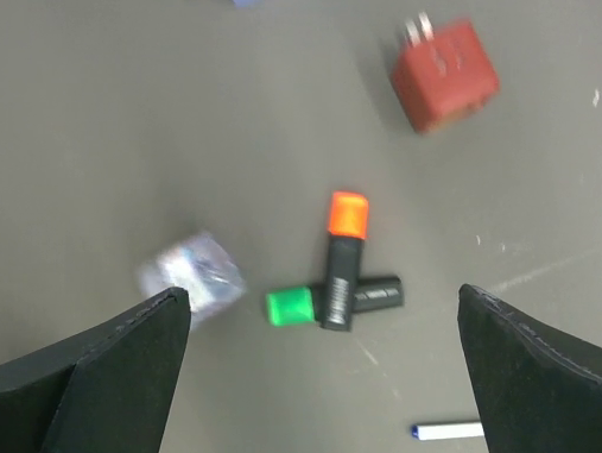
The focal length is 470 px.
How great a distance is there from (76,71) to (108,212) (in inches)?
4.75

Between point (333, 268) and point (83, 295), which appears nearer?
point (333, 268)

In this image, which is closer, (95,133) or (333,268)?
(333,268)

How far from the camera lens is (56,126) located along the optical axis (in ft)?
1.281

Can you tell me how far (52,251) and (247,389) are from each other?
19.5cm

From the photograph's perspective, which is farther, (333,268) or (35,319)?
(35,319)

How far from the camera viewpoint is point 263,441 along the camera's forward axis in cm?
36.9

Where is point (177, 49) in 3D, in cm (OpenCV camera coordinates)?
(-10.3, -14.7, 39.1)

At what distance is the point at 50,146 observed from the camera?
15.33 inches

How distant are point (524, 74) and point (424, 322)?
0.732 ft

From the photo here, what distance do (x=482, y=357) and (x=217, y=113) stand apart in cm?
31.7

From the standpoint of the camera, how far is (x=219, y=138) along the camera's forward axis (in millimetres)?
386

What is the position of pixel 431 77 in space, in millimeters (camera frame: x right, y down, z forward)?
(92, -104, 325)

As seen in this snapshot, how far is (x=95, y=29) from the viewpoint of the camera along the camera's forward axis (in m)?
0.394

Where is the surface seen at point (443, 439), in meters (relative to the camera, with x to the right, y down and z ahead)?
(0.115, 0.172, 0.365)

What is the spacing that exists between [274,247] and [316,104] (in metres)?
0.123

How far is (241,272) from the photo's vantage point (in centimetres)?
37.8

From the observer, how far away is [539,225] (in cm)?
37.3

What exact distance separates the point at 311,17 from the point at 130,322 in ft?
1.134

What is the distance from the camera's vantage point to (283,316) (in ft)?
1.177

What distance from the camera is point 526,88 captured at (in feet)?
1.250
